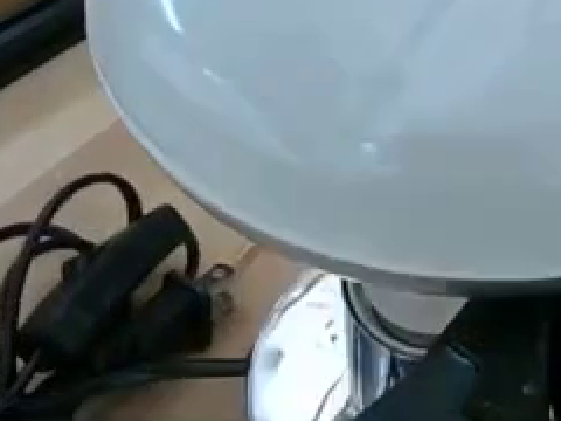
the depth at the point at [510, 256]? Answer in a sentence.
I'd estimate 0.08 m.
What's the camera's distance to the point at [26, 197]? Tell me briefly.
0.31 m or so.
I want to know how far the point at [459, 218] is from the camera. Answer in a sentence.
It's 0.08 m away.
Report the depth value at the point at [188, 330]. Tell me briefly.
0.26 m or so.
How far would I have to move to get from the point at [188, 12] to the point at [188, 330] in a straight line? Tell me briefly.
Roughly 0.17 m in a straight line.
